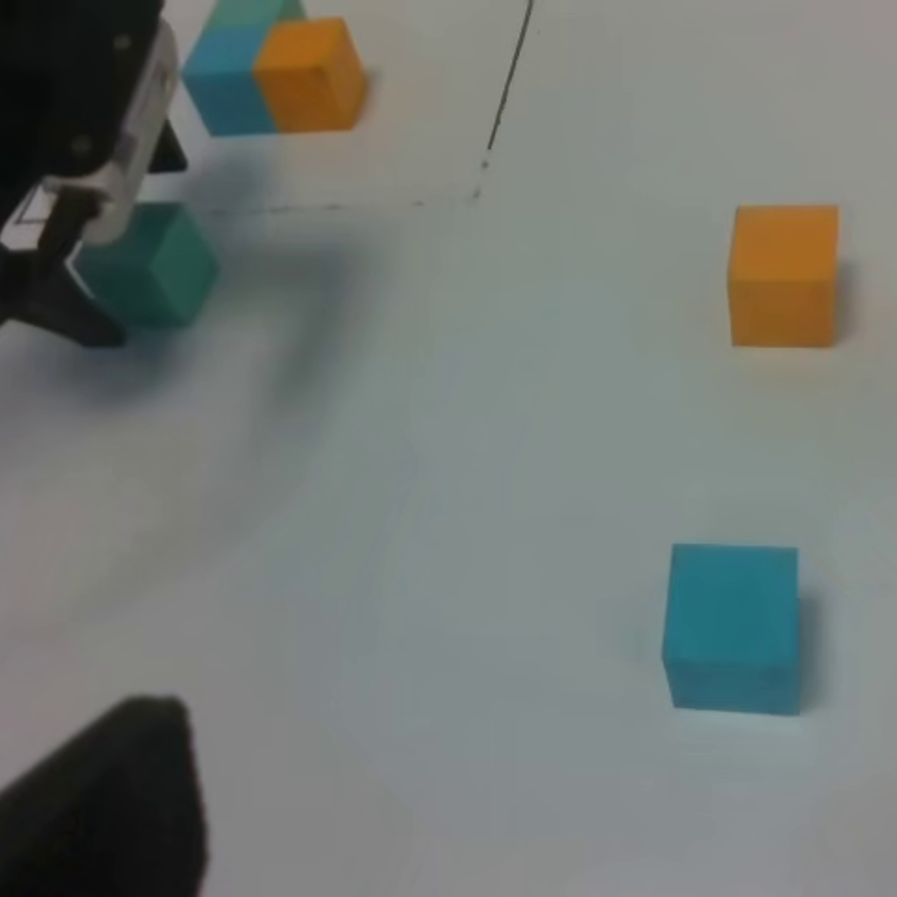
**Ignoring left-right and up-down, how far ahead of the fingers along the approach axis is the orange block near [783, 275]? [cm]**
I'd say 32.7 cm.

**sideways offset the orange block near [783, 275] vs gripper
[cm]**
My estimate is 8.4 cm to the right.

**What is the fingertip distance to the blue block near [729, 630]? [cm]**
My estimate: 23.9 cm.

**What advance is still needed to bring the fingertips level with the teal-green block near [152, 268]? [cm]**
Roughly 40.6 cm.

